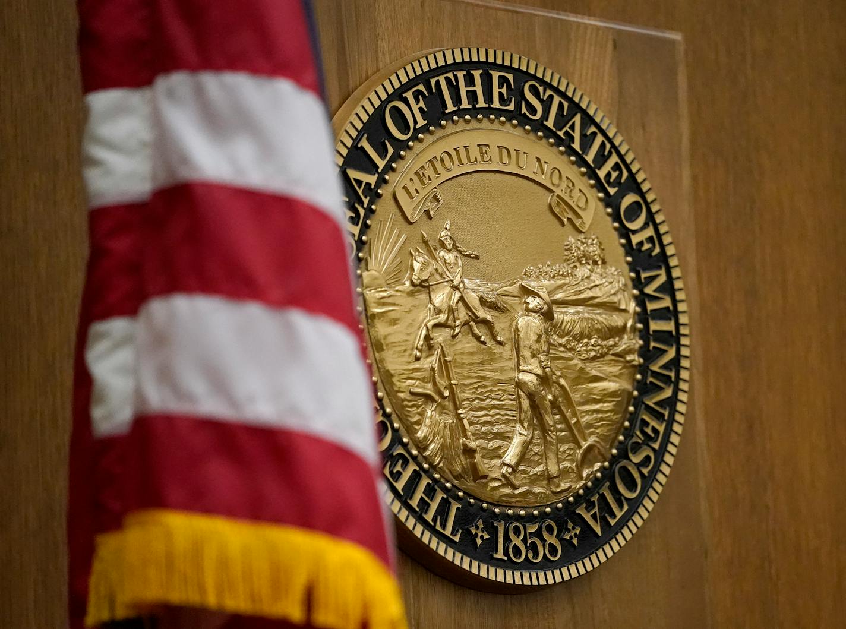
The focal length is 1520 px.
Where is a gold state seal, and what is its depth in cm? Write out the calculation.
Location: (513, 315)
Endpoints: (466, 48), (555, 581)
Apparent size = √((555 − 466)² + (581 − 48)²) = 540 px
Real size ≈ 59.0 cm
Depth = focal length × real size ÷ apparent size = 1520 × 59.0 ÷ 540 = 166.1 cm
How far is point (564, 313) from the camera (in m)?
1.71
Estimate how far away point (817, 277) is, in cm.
209.9
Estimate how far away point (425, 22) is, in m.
1.67
